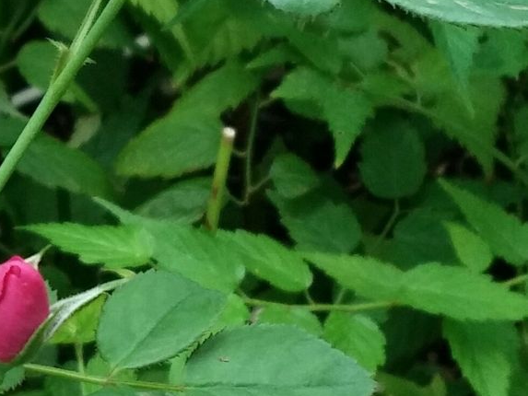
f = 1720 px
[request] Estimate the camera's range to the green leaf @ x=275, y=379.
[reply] 38.4 cm
